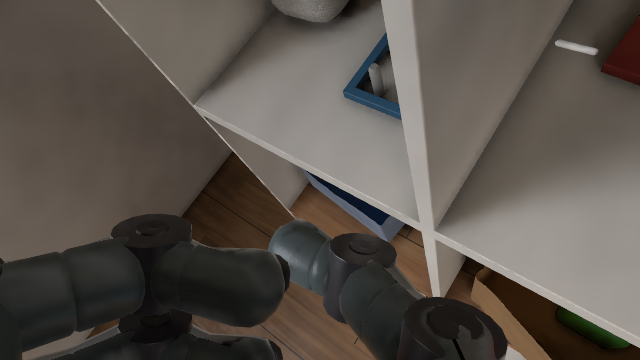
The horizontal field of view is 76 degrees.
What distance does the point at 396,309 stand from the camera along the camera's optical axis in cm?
8.8

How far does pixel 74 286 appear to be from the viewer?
2.83 inches

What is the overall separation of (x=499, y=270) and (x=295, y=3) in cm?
49.0

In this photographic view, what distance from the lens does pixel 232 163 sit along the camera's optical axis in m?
1.830

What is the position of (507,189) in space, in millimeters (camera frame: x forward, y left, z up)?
(486, -223, -11)

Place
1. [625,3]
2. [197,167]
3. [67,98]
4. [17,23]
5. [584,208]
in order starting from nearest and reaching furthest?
[584,208] → [625,3] → [17,23] → [67,98] → [197,167]

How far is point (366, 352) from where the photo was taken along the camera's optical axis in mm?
1335

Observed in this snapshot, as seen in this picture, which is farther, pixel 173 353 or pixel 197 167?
pixel 197 167

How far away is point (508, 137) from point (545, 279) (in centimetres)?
17.9

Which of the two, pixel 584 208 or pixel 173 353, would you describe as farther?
pixel 584 208

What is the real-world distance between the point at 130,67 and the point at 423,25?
129.9 centimetres

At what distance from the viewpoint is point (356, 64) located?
636 millimetres

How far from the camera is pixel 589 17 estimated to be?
559 millimetres

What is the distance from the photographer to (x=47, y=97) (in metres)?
1.145

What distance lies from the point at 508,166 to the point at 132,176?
134.4 centimetres

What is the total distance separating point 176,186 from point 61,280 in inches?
66.84

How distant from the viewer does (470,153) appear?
46.1 centimetres

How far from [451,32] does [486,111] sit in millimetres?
203

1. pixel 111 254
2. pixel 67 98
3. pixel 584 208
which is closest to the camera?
pixel 111 254

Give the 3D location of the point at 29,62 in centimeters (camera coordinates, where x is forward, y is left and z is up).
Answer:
(107.5, 76.4, 30.9)

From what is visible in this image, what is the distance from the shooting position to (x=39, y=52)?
3.553 feet

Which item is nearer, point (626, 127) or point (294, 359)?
point (626, 127)

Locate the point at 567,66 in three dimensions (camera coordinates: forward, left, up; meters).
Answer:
(0.536, -0.324, 0.149)
